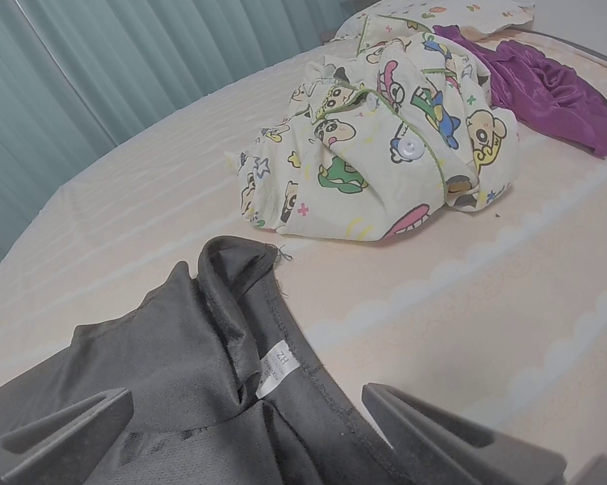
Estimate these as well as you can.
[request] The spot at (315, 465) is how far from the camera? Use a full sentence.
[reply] The camera is separated from the spot at (315, 465) by 0.090 meters.
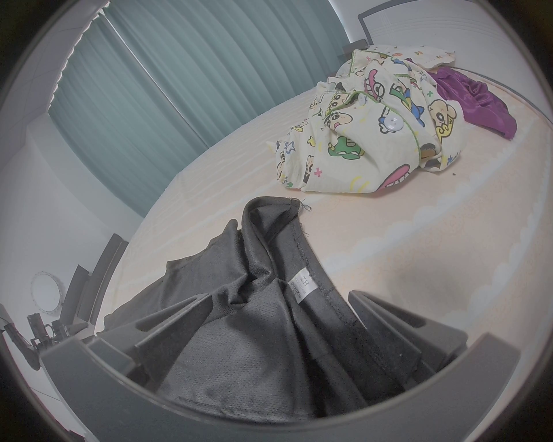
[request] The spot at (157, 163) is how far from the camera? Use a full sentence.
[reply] The camera is separated from the spot at (157, 163) by 1.394 meters.
